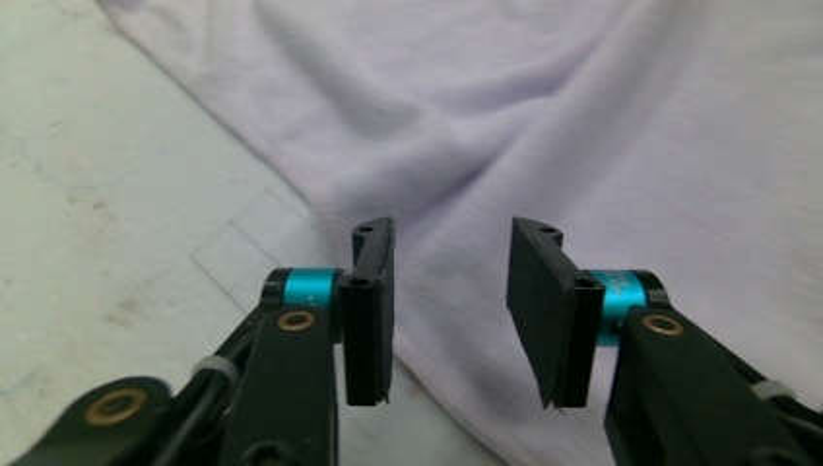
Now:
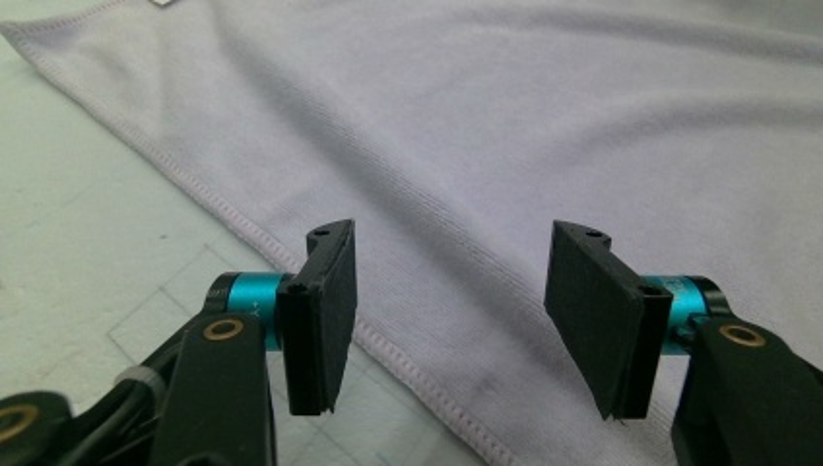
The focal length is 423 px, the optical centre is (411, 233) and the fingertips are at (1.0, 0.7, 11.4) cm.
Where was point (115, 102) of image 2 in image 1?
[171, 50]
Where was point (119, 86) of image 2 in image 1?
[175, 37]
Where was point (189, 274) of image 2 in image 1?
[253, 212]
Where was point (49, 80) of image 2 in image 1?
[126, 35]
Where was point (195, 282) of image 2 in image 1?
[258, 218]
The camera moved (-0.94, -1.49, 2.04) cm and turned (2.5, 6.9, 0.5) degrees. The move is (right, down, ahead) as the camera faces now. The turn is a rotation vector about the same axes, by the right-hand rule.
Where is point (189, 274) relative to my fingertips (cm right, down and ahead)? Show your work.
In image 1: (253, 212)
Lens distortion: small
With the camera's turn undone = (253, 212) rotated by (-2.5, -6.9, -0.5) degrees = (192, 232)
Parallax in y = 232 - 274 = -42 px
Pixels from centre = 232 - 233 = -1 px
Depth = (focal length * move down - pixels from centre * move ahead) / parallax = (423 * (-1.49) - (-1) * 2.04) / (-42) = (-630.27 - (-2.04)) / (-42) = -628.23 / (-42) = 15.0 cm
Right of the camera = (x - centre x) * depth / focal length = (189 - 411) * 15.0 / 423 = -7.9 cm
Down from the camera = (y - centre y) * depth / focal length = (274 - 233) * 15.0 / 423 = 1.5 cm
From the fingertips = (right, down, depth) - fingertips = (-7.9, 1.5, 15.0) - (1.0, 0.7, 11.4) = (-8.9, 0.8, 3.6) cm
If I closed now, would that point be between the fingertips? no
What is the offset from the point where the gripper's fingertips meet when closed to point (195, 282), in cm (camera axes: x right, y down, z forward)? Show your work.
In image 1: (258, 218)
Lens distortion: small
With the camera's turn undone = (258, 218) rotated by (-2.5, -6.9, -0.5) degrees = (198, 238)
Parallax in y = 238 - 282 = -44 px
Pixels from centre = 238 - 233 = 5 px
Depth = (focal length * move down - pixels from centre * move ahead) / parallax = (423 * (-1.49) - 5 * 2.04) / (-44) = (-630.27 - 10.2) / (-44) = -640.47 / (-44) = 14.6 cm
Right of the camera = (x - centre x) * depth / focal length = (195 - 411) * 14.6 / 423 = -7.5 cm
Down from the camera = (y - centre y) * depth / focal length = (282 - 233) * 14.6 / 423 = 1.7 cm
From the fingertips = (right, down, depth) - fingertips = (-7.5, 1.7, 14.6) - (1.0, 0.7, 11.4) = (-8.5, 1.0, 3.2) cm
If I closed now, would that point be between the fingertips? no
